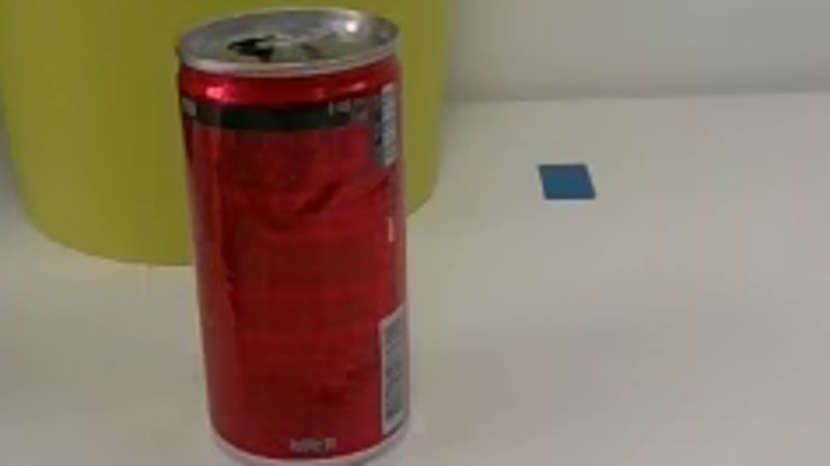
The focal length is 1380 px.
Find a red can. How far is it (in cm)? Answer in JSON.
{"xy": [295, 190], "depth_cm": 30.8}
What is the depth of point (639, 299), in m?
0.429
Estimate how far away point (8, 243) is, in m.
0.488
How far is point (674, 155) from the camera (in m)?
0.542
